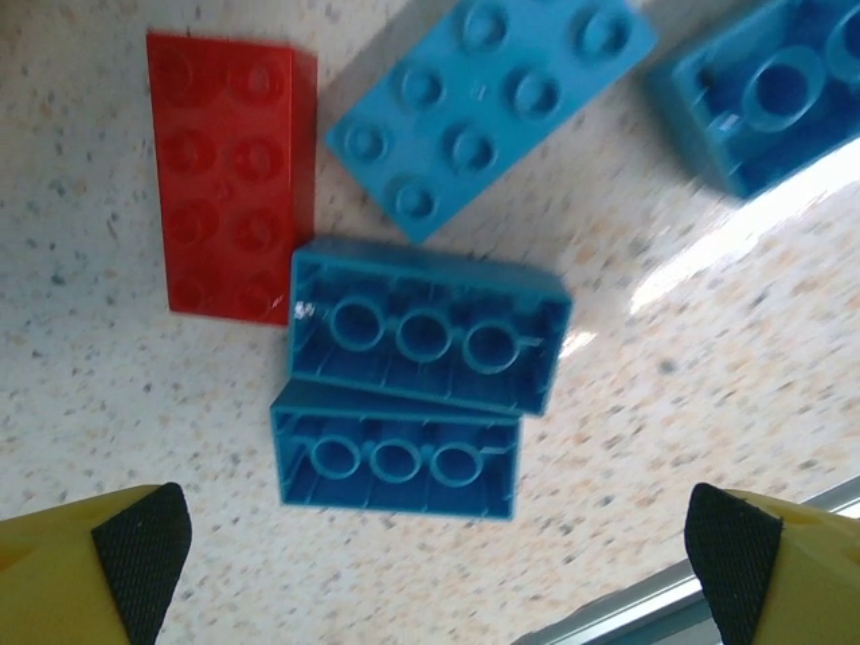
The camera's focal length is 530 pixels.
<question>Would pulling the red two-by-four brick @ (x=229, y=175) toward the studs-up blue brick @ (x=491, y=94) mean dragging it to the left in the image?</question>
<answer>No.</answer>
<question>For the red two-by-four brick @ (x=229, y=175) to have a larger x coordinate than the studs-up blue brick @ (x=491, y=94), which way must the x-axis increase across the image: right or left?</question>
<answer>Left.</answer>
